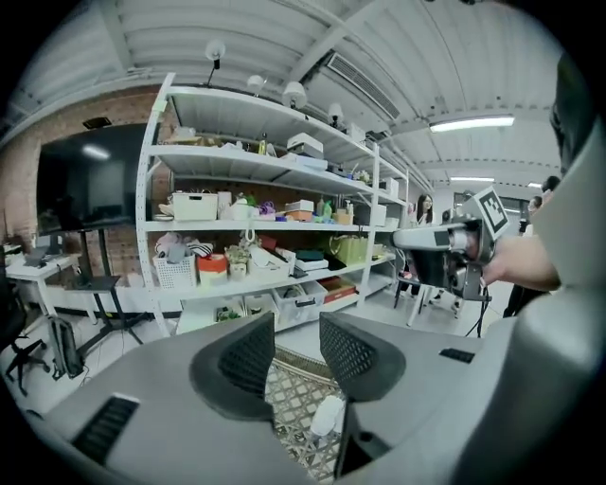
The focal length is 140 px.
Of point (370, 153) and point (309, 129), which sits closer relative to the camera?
point (309, 129)

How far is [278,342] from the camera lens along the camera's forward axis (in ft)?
3.730

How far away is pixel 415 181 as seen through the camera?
136.54 inches

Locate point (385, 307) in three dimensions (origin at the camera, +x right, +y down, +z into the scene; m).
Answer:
(1.166, 0.868, 1.655)

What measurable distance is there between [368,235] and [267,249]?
3.811ft

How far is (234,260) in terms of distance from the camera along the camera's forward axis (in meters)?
0.990

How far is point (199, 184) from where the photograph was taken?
1107mm

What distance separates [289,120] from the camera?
900 millimetres

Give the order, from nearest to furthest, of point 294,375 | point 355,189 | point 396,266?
point 294,375, point 355,189, point 396,266

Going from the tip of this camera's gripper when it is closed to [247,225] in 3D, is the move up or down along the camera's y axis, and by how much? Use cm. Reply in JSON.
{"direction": "up", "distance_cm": 15.6}

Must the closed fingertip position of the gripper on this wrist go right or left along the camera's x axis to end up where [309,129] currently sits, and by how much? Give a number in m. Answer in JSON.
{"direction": "right", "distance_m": 0.077}

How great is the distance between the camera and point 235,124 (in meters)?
0.933

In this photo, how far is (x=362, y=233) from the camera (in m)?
1.616

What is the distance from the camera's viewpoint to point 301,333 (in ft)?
4.132

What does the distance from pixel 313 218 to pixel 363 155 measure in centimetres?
99.5

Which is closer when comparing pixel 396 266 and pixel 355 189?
pixel 355 189

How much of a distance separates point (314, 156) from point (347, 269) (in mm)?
1074

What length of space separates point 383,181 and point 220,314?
8.137ft

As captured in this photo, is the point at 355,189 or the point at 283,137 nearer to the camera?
the point at 283,137

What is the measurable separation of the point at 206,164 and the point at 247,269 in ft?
2.727

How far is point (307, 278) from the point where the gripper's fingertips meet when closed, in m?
1.051

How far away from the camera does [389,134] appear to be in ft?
6.049

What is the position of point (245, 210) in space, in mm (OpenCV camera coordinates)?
(-342, -207, 879)

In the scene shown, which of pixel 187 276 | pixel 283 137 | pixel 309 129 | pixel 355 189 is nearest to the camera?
pixel 187 276

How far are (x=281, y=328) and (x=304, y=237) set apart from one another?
1.063 metres

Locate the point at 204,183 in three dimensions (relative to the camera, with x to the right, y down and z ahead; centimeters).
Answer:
(-87.8, -55.2, 112.9)

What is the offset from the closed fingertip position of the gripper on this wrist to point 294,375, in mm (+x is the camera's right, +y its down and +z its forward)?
(-22, 324, 210)
